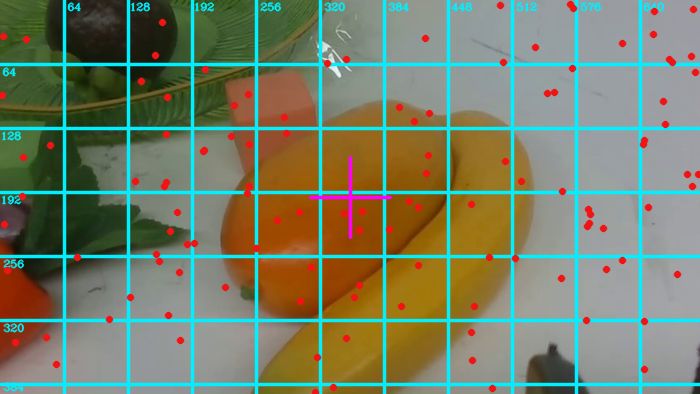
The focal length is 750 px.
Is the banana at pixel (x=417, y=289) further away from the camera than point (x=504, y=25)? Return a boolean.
False
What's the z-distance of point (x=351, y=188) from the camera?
25.5 cm.
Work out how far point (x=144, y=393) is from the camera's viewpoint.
25.5 cm.
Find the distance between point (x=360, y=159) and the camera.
26.5 cm.
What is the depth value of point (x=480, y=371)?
25.6 cm.
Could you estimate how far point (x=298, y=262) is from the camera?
24.2 cm.
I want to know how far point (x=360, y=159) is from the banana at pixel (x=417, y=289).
5.2 cm.
